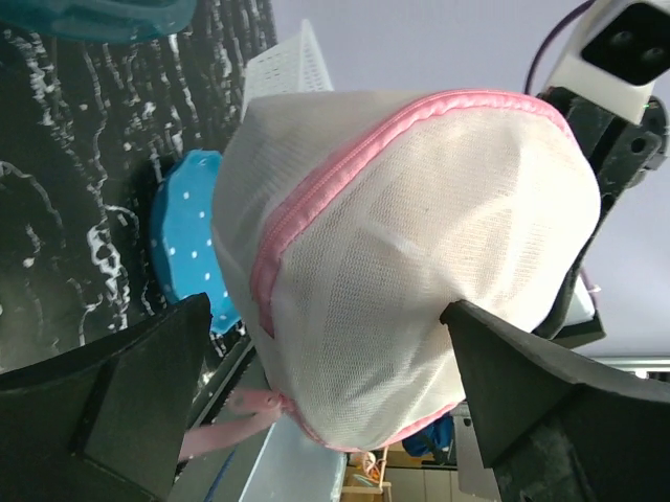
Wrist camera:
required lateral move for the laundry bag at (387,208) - Right.
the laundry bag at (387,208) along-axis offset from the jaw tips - 0.7 centimeters.
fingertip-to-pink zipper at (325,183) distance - 5.1 centimeters.
